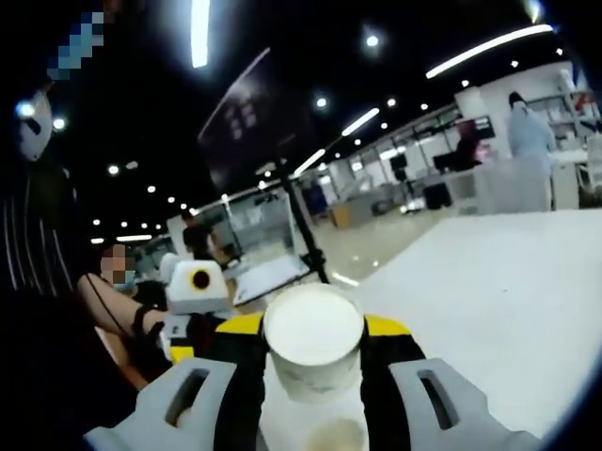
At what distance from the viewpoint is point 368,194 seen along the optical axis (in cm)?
529.4

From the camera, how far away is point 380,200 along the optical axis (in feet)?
17.211

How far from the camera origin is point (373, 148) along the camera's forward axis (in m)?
5.064

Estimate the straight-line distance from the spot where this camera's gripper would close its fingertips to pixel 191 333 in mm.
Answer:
164

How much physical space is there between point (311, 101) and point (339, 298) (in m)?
3.830

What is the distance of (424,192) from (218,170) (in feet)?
14.158

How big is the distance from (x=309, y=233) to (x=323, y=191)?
4.889 m

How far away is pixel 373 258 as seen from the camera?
3015 mm

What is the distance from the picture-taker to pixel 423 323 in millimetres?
371

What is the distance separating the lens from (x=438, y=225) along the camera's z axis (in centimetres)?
94.4

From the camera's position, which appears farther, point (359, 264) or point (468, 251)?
point (359, 264)

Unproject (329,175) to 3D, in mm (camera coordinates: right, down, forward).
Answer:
(514, -1491, 5422)

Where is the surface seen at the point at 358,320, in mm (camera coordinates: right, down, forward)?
(24, 47, 92)

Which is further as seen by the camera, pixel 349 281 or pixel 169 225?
pixel 169 225

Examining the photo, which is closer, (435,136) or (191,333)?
(191,333)

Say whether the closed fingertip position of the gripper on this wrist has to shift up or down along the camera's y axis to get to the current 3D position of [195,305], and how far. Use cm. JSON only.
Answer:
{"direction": "down", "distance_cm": 3.2}

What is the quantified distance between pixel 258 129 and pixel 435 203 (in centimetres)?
425.2

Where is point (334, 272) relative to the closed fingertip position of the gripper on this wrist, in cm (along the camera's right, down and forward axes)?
(35.8, 63.5, 299.6)

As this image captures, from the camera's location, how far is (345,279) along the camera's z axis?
8.897ft

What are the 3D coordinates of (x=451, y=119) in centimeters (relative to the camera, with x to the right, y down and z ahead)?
(373.7, -289.9, 373.6)

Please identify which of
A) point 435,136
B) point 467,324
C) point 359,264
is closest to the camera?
point 467,324

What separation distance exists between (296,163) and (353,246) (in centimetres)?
303.1

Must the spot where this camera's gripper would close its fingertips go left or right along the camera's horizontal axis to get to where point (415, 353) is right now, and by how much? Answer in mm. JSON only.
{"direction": "right", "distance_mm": 33}

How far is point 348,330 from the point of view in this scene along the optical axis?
3.46 inches

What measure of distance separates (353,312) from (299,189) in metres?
5.712

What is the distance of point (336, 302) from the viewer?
0.101 meters

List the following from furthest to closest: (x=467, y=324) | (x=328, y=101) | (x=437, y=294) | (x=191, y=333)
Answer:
(x=328, y=101) > (x=437, y=294) > (x=467, y=324) > (x=191, y=333)
